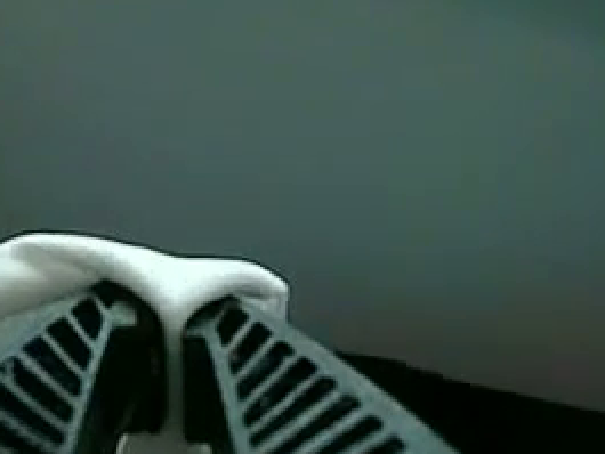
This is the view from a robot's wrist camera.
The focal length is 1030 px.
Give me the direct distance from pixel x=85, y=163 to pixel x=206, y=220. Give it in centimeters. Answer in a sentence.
The actual distance between pixel x=85, y=163 and pixel x=206, y=220 is close to 6.1 centimeters.
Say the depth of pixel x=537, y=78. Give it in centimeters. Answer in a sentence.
The camera depth at pixel x=537, y=78 is 40.3 centimeters.
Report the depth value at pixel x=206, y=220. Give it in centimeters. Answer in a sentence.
The range from the camera to pixel x=206, y=220 is 47.2 centimeters.
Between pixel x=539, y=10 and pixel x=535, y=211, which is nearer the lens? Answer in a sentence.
Weighing pixel x=535, y=211 against pixel x=539, y=10 for camera distance, the nearer is pixel x=539, y=10.
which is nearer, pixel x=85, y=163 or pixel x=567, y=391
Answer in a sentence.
Looking at pixel x=85, y=163 and pixel x=567, y=391, what sits nearer the lens is pixel x=85, y=163.
